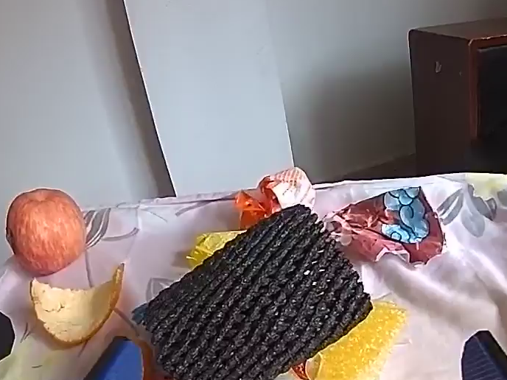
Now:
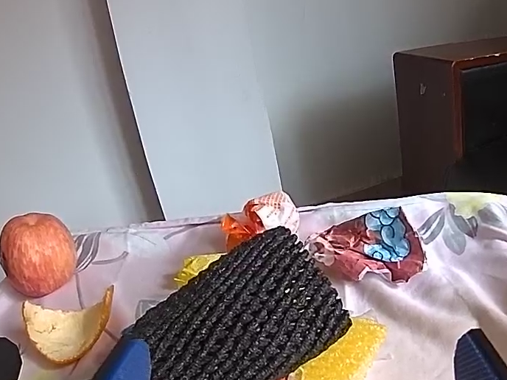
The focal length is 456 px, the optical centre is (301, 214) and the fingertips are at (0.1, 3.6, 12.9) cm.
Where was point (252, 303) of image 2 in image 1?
[270, 285]
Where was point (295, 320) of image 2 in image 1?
[315, 304]
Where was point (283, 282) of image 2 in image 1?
[302, 264]
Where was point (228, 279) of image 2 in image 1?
[245, 260]
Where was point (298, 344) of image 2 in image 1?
[318, 329]
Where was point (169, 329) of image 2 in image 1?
[184, 312]
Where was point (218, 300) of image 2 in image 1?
[235, 283]
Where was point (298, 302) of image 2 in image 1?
[318, 284]
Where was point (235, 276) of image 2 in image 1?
[252, 257]
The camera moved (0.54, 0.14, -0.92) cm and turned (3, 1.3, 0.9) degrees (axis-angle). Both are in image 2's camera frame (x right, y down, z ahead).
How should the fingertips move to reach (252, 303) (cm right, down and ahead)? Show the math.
Match in image 1: (270, 285)
Lens distortion: small
Corrected for the turn = (270, 285) rotated by (-3, -1.3, -0.9) degrees = (261, 310)
Shift in x = 261 − 252 = 9 px, too small to triangulate
Depth ≈ 21.2 cm
Right of the camera = (x − centre x) × depth ÷ focal length = (252 − 301) × 21.2 ÷ 456 = -2.3 cm
Down from the camera = (y − centre y) × depth ÷ focal length = (303 − 214) × 21.2 ÷ 456 = 4.1 cm
Offset = (right, down, depth) − fingertips = (-2.3, 4.1, 21.2) − (0.1, 3.6, 12.9) = (-2.4, 0.5, 8.3) cm
Between the fingers? no
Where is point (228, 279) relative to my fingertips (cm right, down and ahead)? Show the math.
Match in image 1: (245, 260)
Lens distortion: small
Corrected for the turn = (245, 260) rotated by (-3, -1.3, -0.9) degrees = (235, 285)
Shift in x = 235 − 228 = 7 px, too small to triangulate
Depth ≈ 22.0 cm
Right of the camera = (x − centre x) × depth ÷ focal length = (228 − 301) × 22.0 ÷ 456 = -3.5 cm
Down from the camera = (y − centre y) × depth ÷ focal length = (279 − 214) × 22.0 ÷ 456 = 3.1 cm
Offset = (right, down, depth) − fingertips = (-3.5, 3.1, 22.0) − (0.1, 3.6, 12.9) = (-3.6, -0.5, 9.1) cm
Between the fingers? no
